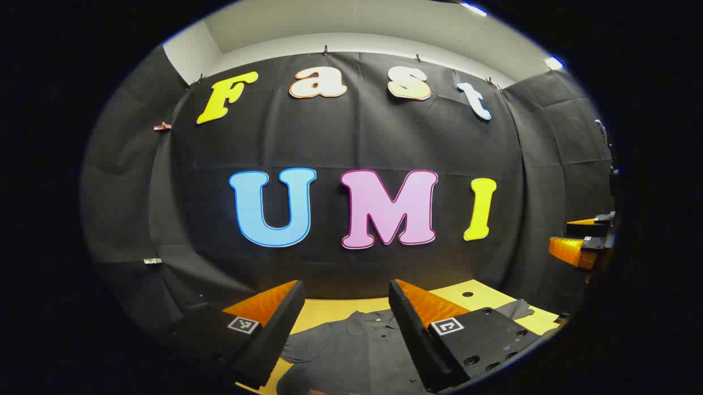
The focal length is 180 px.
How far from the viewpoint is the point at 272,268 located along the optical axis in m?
0.633

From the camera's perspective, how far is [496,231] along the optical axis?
0.618 m

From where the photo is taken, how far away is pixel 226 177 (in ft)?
1.866

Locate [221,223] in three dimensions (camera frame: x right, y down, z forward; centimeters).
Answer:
(-51.1, 11.3, 57.4)

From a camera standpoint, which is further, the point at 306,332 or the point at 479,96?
the point at 479,96

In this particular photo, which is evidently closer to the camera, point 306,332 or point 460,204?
point 306,332

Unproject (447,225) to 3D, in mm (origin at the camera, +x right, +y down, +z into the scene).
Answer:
(367, 119, 616)

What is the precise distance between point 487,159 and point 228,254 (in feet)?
3.866

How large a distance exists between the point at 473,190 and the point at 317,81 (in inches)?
32.29

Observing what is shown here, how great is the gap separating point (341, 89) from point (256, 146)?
1.399 ft

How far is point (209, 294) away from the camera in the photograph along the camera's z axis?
1.761ft

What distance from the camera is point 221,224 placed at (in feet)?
1.887

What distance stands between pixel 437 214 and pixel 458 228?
125 millimetres

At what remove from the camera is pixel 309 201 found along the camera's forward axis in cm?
60.0

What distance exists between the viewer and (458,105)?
587 millimetres

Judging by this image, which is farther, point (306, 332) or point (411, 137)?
point (411, 137)

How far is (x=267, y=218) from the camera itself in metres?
0.589

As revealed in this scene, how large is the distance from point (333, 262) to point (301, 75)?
2.987ft

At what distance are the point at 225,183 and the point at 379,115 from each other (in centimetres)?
65.5

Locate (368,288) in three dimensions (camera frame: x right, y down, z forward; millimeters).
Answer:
(75, 432, 671)

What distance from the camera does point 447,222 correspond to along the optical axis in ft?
2.019
